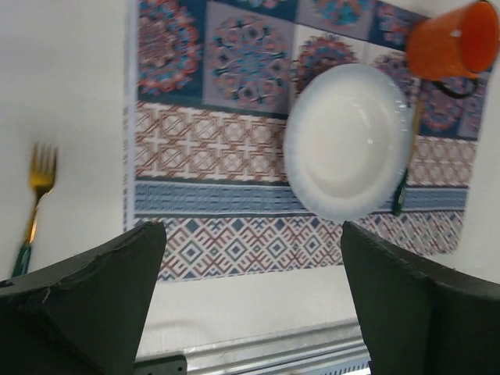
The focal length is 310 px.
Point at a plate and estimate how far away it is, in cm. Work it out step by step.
Location: (348, 144)
Opposite edges: (328, 219), (366, 66)
Size in the image = sqrt((366 - 328)^2 + (219 - 66)^2) = 158 px
Real size: about 20.6 cm
Depth = focal length * real size / size in the image = 310 * 20.6 / 158 = 40.4 cm
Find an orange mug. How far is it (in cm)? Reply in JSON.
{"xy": [455, 43], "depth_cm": 39.1}
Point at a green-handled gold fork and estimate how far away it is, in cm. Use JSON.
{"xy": [44, 160], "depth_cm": 31.3}
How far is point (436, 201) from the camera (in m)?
0.552
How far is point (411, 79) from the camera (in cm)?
47.5
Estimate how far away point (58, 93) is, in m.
0.308
